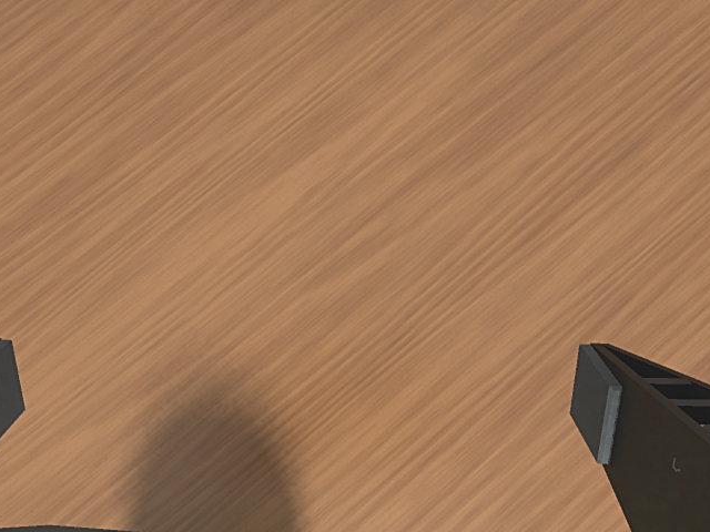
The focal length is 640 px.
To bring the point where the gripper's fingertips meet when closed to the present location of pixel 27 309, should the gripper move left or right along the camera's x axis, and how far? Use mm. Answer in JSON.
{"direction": "left", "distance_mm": 101}

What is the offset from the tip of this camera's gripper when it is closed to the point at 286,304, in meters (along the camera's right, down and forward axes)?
(-0.013, -0.006, 0.109)

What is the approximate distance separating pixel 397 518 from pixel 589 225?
118mm

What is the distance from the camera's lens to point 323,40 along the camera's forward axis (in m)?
0.233

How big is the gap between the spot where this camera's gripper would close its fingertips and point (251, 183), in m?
0.127

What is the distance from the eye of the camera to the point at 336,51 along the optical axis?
0.761 feet

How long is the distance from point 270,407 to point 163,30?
14.0 cm

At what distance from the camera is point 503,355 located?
21.6 centimetres

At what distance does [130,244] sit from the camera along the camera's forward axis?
0.728ft

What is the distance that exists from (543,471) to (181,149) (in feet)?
0.541

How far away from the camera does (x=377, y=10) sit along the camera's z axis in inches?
9.23

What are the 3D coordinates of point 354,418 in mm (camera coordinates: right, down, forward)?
(0, 51, 213)

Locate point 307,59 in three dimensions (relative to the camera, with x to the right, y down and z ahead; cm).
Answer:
(-1.7, -7.5, 23.2)

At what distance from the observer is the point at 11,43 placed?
23.3 cm

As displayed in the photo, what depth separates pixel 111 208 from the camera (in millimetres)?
224

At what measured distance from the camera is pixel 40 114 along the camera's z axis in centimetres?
22.9

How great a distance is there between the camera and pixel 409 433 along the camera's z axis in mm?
212

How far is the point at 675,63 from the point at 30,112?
0.231m

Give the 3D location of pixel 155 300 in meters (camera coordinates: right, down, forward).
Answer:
(-0.068, 0.012, 0.219)

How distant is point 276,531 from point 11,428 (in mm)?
94
